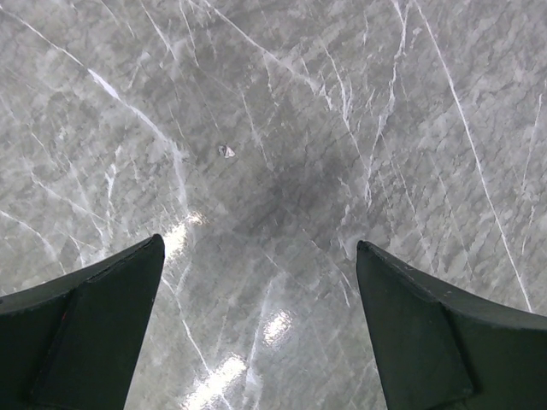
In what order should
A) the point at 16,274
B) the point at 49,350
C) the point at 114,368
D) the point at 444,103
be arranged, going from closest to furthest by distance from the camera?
1. the point at 49,350
2. the point at 114,368
3. the point at 16,274
4. the point at 444,103

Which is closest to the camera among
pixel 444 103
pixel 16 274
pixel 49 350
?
pixel 49 350

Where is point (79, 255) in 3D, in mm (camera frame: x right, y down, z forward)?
(-151, 38, 260)

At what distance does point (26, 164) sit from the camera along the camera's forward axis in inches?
10.10

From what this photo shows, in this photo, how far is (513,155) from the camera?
306 millimetres

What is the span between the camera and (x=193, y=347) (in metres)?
0.27

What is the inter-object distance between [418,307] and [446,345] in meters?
0.02

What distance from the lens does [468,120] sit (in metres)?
0.30

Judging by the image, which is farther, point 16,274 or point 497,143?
point 497,143

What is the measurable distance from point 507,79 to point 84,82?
0.37 metres

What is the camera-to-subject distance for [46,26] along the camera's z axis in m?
0.26

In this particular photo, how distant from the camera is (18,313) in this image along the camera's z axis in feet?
0.22

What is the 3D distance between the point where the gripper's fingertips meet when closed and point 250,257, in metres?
0.13

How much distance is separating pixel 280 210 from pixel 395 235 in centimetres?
10.3

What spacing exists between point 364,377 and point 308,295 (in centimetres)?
8.7

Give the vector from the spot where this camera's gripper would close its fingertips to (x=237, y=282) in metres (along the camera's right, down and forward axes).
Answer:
(-0.023, 0.044, 0.124)

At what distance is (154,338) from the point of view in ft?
0.87

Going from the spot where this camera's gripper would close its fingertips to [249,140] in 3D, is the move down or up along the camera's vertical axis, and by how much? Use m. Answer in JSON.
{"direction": "up", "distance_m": 0.073}

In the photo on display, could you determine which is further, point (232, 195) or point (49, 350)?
point (232, 195)

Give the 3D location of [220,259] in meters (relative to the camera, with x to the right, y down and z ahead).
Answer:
(-0.042, 0.042, 0.273)

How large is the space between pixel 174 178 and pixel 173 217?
0.03m

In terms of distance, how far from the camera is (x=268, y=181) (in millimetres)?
279

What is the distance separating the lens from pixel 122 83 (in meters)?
0.27

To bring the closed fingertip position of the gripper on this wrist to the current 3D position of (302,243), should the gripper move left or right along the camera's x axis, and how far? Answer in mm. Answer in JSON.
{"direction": "right", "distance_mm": 32}

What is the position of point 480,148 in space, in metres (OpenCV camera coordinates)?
(0.191, -0.054, 0.303)

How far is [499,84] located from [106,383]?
373 millimetres

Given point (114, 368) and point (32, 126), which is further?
point (32, 126)
